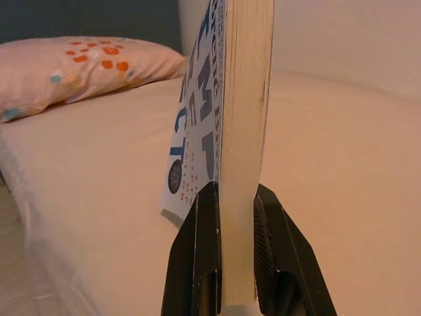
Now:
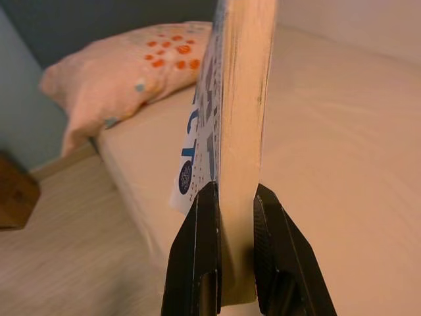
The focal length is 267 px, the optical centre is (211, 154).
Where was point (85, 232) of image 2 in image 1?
out of view
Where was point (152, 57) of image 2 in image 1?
[74, 53]
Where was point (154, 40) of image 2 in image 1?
[79, 41]
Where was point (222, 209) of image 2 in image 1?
moved
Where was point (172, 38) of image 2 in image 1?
[99, 42]
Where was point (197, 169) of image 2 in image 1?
moved
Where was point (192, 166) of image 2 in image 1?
moved
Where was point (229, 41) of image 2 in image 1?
moved
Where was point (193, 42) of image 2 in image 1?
[122, 47]
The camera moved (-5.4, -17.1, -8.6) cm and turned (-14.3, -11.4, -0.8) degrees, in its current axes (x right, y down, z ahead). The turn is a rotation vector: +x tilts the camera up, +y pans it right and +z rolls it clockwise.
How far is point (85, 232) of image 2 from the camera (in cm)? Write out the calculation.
Match in image 1: out of view, so can't triangulate
Depth by eye ≈ 98.2 cm
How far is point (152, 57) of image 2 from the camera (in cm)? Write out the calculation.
Match in image 1: (74, 53)
Lens distortion: small
Without the rotation = (74, 53) rotated by (14.3, 11.4, 0.8) degrees = (124, -22)
Shift in y = -22 − 57 = -79 px
Pixels from centre = -22 − 154 = -176 px
Depth = (focal length × move down − pixels from centre × move ahead) ÷ shift = (267 × (-17.1) − (-176) × (-8.6)) ÷ (-79) = (-4565.7 − 1513.6) ÷ (-79) = -6079.3 ÷ (-79) = 77.0 cm
